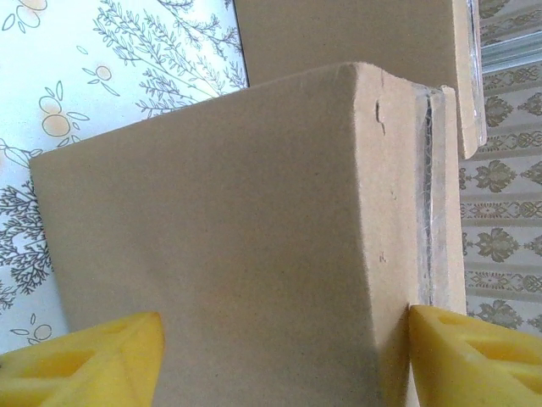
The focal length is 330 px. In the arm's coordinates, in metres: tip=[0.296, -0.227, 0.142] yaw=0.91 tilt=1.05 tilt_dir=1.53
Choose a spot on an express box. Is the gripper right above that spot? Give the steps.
Express box: pixel (212, 237)
Where the gripper would land: (280, 324)
Gap right in the picture ≈ -0.007 m
Gap up in the picture ≈ 0.025 m
Picture right, in the arm's axes = (cos(yaw), sin(yaw)) = (cos(0.91), sin(0.91)) = (0.614, 0.790)
Picture up, in the arm's axes = (-sin(yaw), cos(yaw)) = (-0.790, 0.614)
Move = gap right · picture right + gap up · picture up = -0.007 · (0.614, 0.790) + 0.025 · (-0.790, 0.614) = (-0.024, 0.010) m
Goal = tip + move = (0.296, -0.227) + (-0.024, 0.010) = (0.272, -0.217) m
Length of the move = √((-0.024)² + 0.010²) = 0.026 m
Lined up (within 0.02 m)? 0.026 ≥ 0.02, so no
